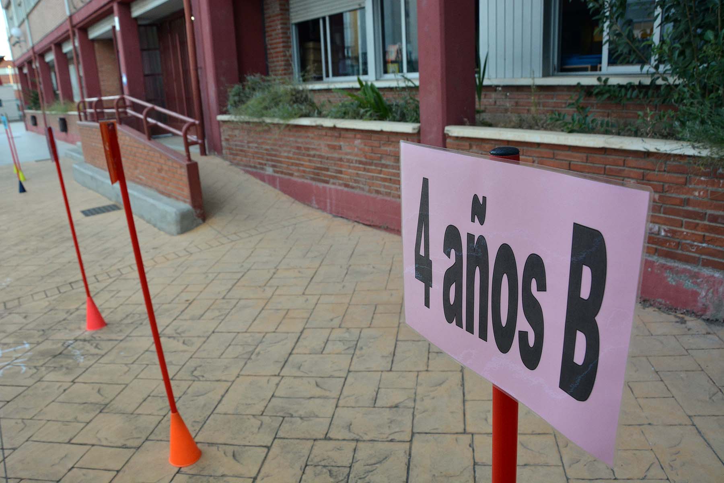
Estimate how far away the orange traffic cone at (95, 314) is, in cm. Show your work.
Opposite edges: (91, 297), (91, 331)
True size ≈ 29.4 cm
Size in pixels = 331 - 297 = 34 px
Focal length ≈ 560 px
Depth = focal length * true size / size in pixels = 560 * 29.4 / 34 = 484.2 cm
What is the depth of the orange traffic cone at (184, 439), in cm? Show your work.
Opposite edges: (177, 412), (175, 466)
True size ≈ 29.7 cm
Size in pixels = sqrt((177 - 175)^2 + (466 - 412)^2) = 54 px
Depth = focal length * true size / size in pixels = 560 * 29.7 / 54 = 308.0 cm
